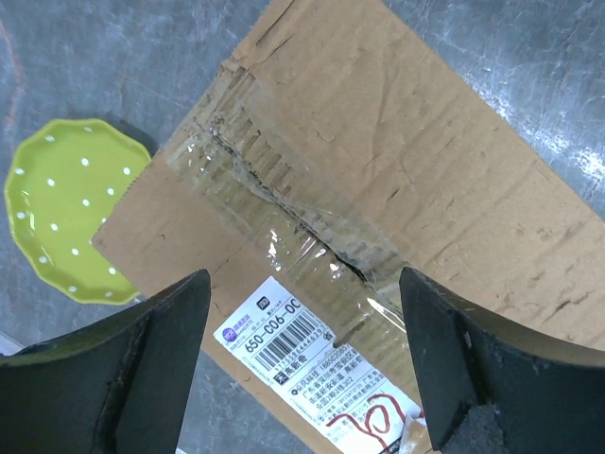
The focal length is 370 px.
In the pointing direction, the distance still to close between the jaws and the box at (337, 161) is 0.049 meters.
To center on the label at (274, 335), the arm must translate left.
Horizontally, the box is offset from the gripper to the right.
